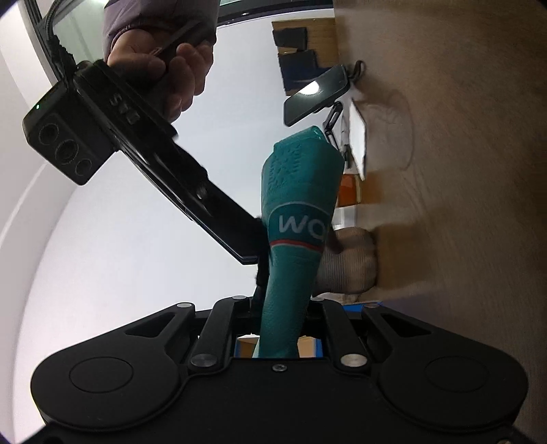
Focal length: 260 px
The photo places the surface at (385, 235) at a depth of 0.338 m.
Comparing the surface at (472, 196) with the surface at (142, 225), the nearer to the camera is the surface at (472, 196).
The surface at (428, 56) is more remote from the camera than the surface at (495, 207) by 0.030 m.
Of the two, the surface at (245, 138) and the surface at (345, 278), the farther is the surface at (245, 138).
